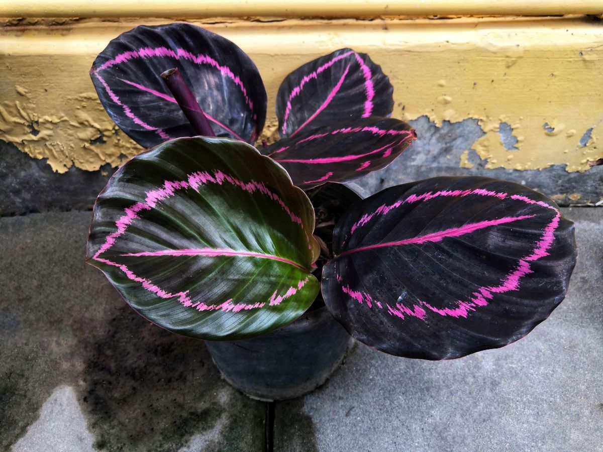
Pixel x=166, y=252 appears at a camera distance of 12.8 in.
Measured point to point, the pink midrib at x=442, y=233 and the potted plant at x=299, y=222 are 3.2 in apart.
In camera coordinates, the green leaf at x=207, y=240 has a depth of 13.1 in.
